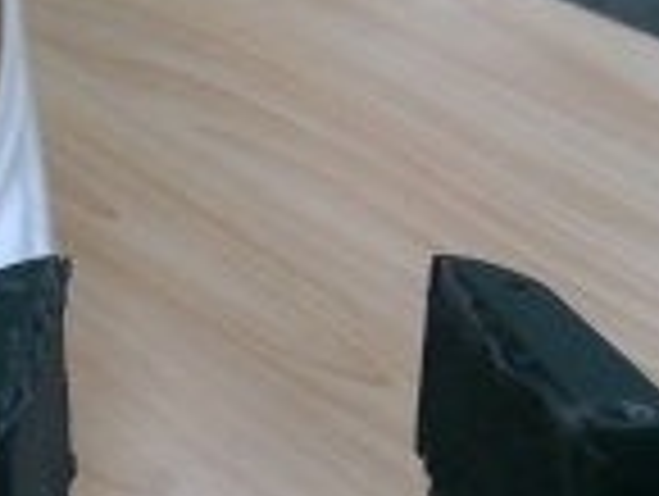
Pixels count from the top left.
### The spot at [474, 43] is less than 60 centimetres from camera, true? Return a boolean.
True

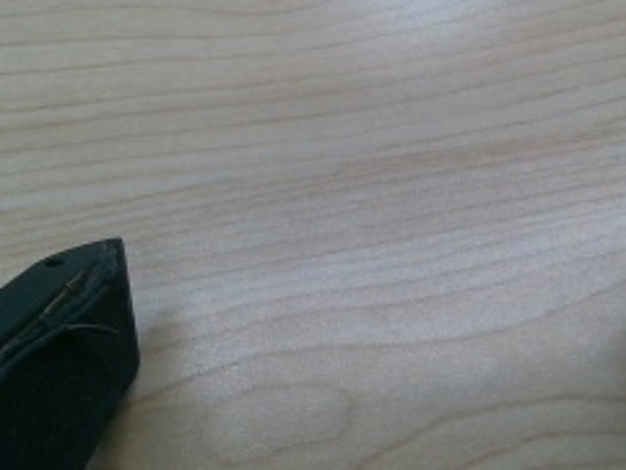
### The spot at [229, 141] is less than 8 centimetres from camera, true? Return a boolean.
False

